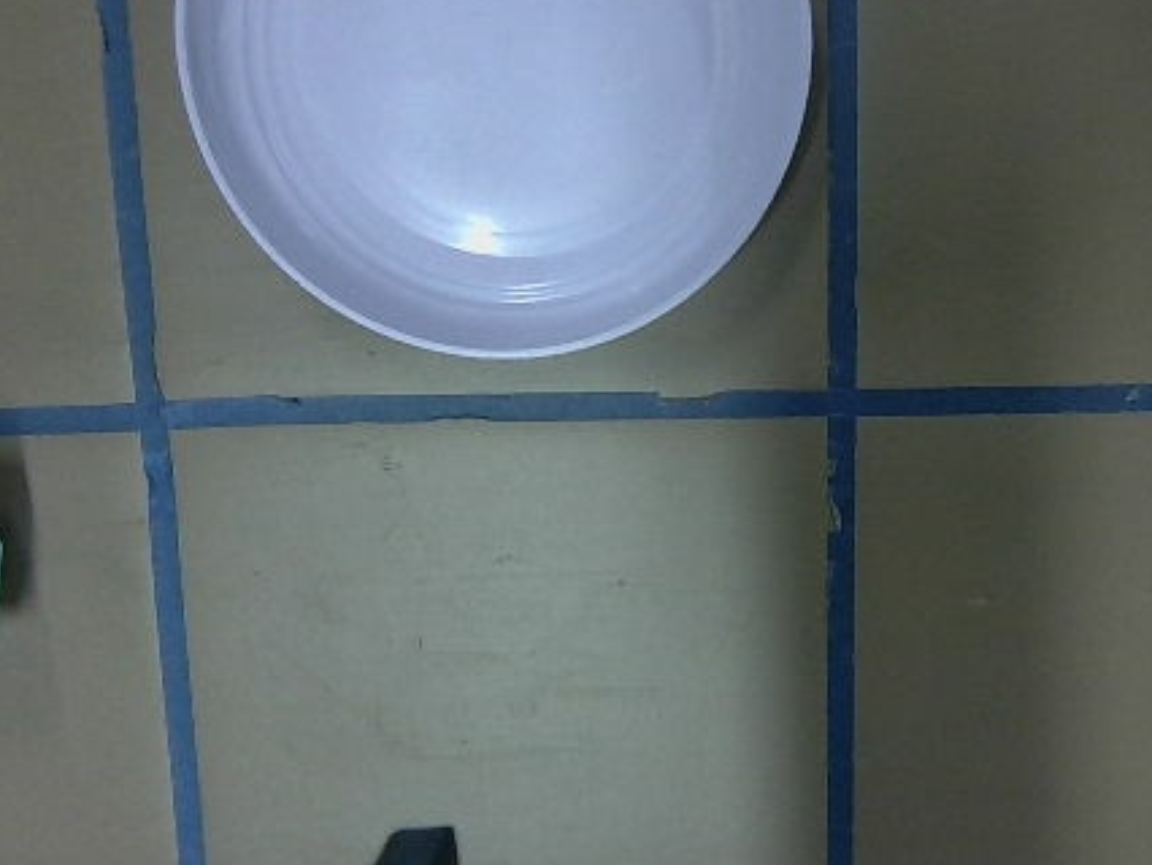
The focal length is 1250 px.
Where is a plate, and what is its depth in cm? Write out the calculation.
Position in the image: (493, 47)
Endpoints: (177, 52), (812, 52)
Size in the image = 812 - 177 = 635 px
True size ≈ 20.2 cm
Depth = focal length * true size / size in the image = 1250 * 20.2 / 635 = 39.8 cm
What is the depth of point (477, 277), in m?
0.426
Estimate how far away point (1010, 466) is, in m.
0.447
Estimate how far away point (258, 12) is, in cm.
40.8
